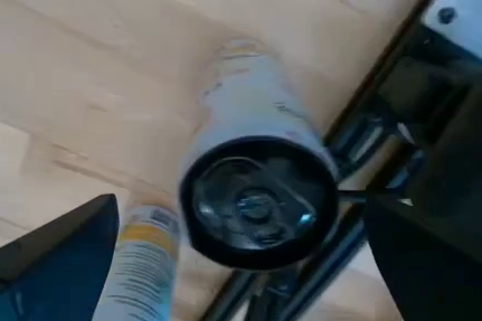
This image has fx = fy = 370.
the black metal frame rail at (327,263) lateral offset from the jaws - 3 in to the right.
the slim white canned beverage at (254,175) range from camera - 4 in.
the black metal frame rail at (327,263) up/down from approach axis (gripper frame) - 6 in down.
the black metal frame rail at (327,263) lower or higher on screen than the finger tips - Lower.
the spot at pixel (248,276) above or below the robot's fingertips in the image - Below.
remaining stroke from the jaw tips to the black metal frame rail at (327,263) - 6 in.
